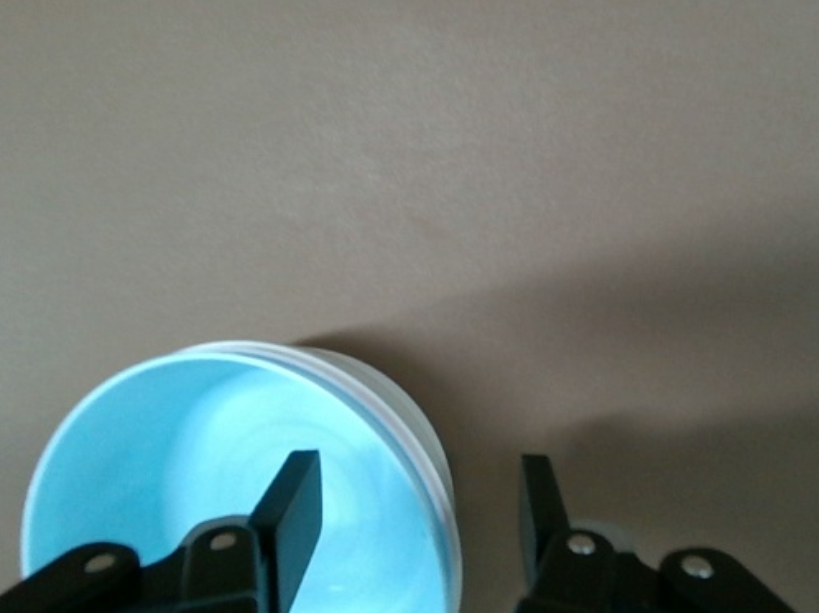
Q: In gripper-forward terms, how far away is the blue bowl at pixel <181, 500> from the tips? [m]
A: Ignoring sideways offset, the blue bowl at pixel <181, 500> is ahead of the fingertips along the gripper's pointing direction by 0.042 m.
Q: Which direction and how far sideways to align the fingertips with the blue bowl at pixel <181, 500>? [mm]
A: With respect to the gripper tips, the lateral displacement of the blue bowl at pixel <181, 500> is 82 mm left.
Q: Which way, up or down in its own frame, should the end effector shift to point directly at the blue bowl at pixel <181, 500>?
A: For pointing at the blue bowl at pixel <181, 500>, the required vertical shift in gripper coordinates is down.
